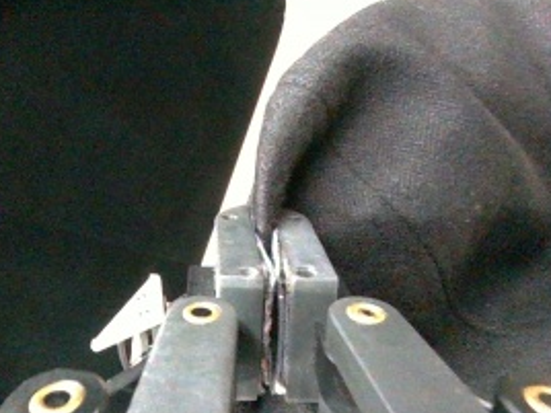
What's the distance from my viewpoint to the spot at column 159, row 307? 0.409 metres
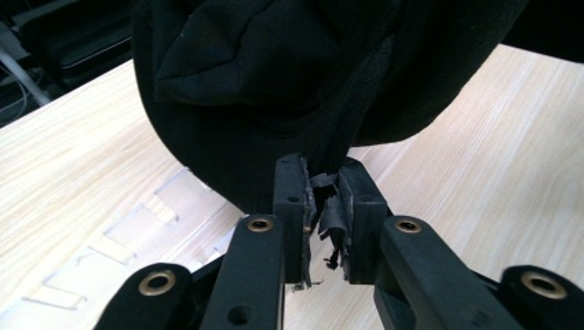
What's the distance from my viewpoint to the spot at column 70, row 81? 0.924 metres
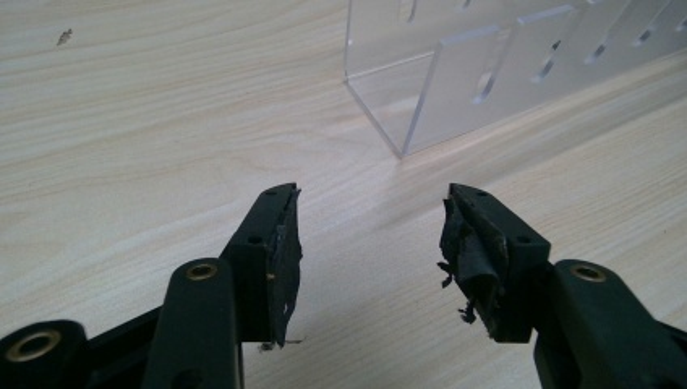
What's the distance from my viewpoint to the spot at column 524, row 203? 0.176 metres
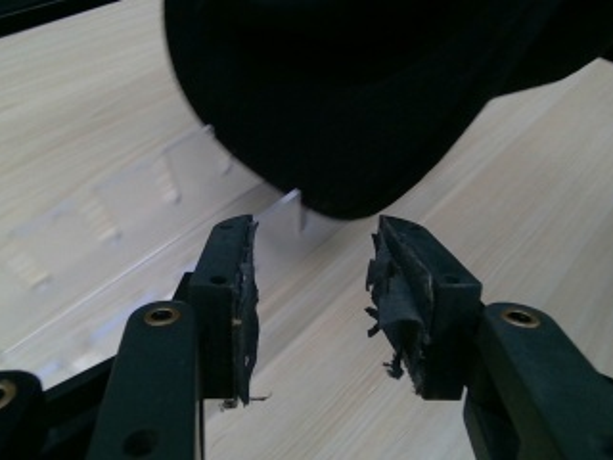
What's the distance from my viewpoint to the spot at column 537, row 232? 0.282 metres
